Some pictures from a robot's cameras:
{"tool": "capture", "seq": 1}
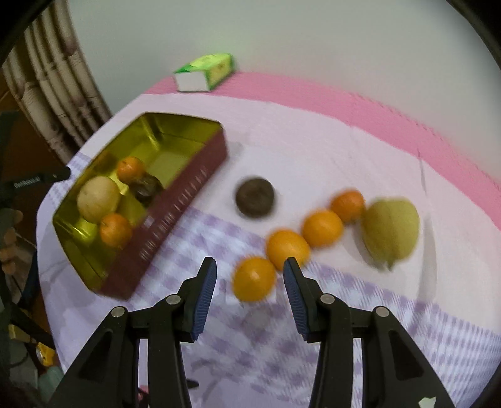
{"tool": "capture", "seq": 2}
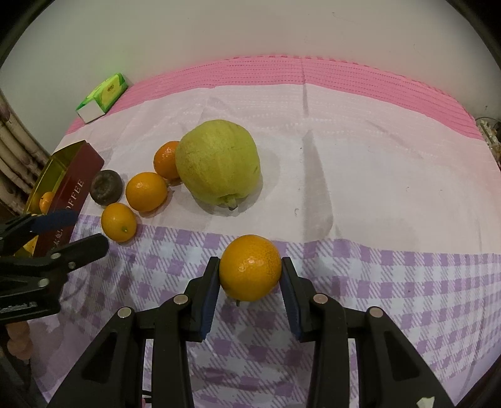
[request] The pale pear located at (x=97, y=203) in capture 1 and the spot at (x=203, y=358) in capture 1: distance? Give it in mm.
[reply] The distance is about 212 millimeters.
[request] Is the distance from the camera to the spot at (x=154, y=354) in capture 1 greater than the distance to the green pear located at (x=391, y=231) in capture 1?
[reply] no
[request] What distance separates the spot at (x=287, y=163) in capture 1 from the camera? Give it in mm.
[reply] About 236 millimeters from the camera.
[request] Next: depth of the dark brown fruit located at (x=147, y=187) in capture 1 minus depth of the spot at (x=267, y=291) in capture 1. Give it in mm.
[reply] The dark brown fruit located at (x=147, y=187) in capture 1 sits 60 millimeters further back.
